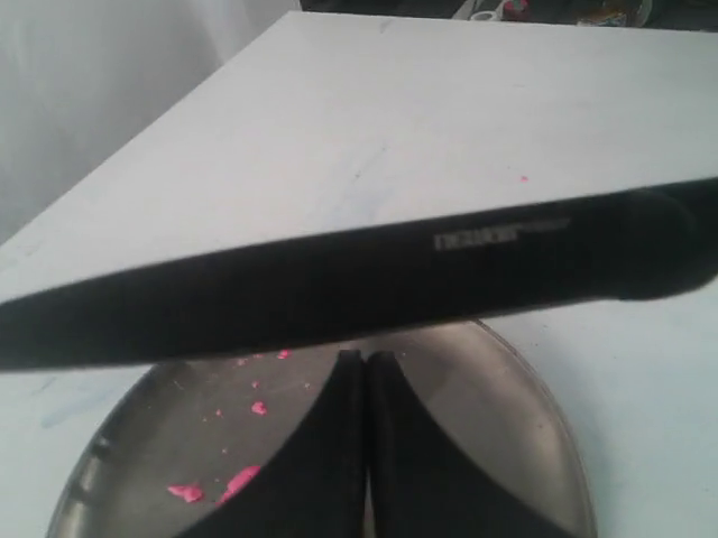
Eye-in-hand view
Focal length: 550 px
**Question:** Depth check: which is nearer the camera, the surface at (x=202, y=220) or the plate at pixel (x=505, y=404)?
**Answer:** The plate at pixel (x=505, y=404)

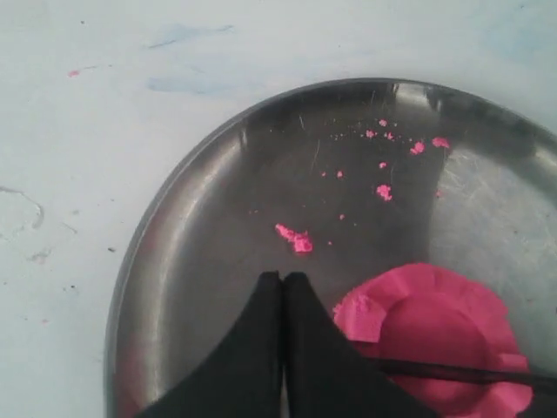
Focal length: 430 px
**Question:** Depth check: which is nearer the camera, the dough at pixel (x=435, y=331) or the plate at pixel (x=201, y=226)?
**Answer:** The dough

